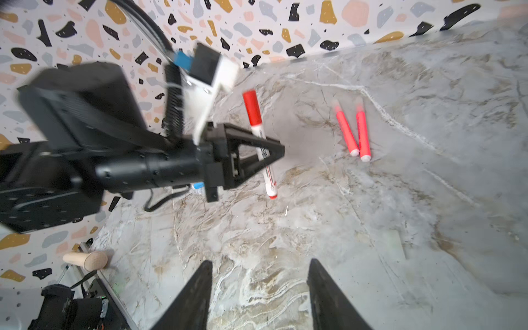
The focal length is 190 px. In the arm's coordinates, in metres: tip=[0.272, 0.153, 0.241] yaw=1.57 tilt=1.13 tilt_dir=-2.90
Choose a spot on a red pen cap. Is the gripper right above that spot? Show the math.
Red pen cap: at (250, 95)
Spot straight below the gripper: (332, 290)
Error right in the picture ~ -0.024 m
Error up in the picture ~ 0.171 m
Picture right, in the arm's axes = (cos(yaw), sin(yaw)) = (cos(1.57), sin(1.57)) = (0.001, 1.000)
Picture up, in the arm's axes = (-sin(yaw), cos(yaw)) = (-1.000, 0.001)
Move = error right * picture right + error up * picture up = -0.024 * (0.001, 1.000) + 0.171 * (-1.000, 0.001) = (-0.171, -0.024) m
Target = tip + move = (0.272, 0.153) + (-0.171, -0.024) = (0.101, 0.129) m
Length of the move = sqrt((-0.171)**2 + (-0.024)**2) = 0.173 m
Lined up (within 0.02 m)? 0.173 >= 0.02, so no
